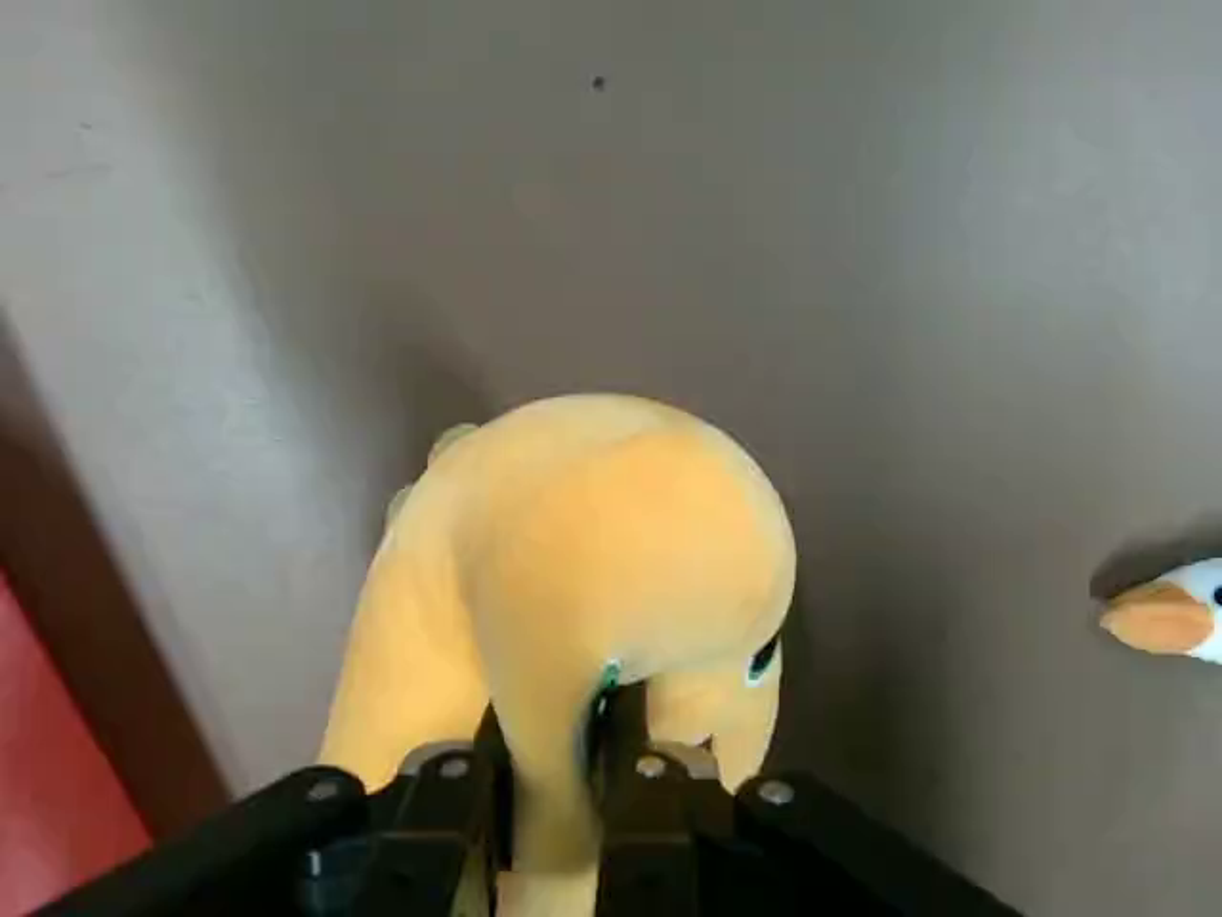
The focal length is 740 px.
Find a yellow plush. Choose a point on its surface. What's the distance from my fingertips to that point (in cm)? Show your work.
Where the fingertips would meet: pixel (575, 709), depth ≈ 15.6 cm
Yellow plush: pixel (583, 539), depth ≈ 13.4 cm
Ahead = object depth - fingertip depth = 13.4 - 15.6 = -2.2 cm
Right of the fingertips ≈ 0.3 cm
Down from the fingertips ≈ -3.8 cm
Straight-line distance = √(ahead² + right² + down²) = √((-2.2)² + 0.3² + (-3.8)²) = 4.4 cm
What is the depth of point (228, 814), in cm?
9.8
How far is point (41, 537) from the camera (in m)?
0.242
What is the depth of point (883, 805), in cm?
37.4
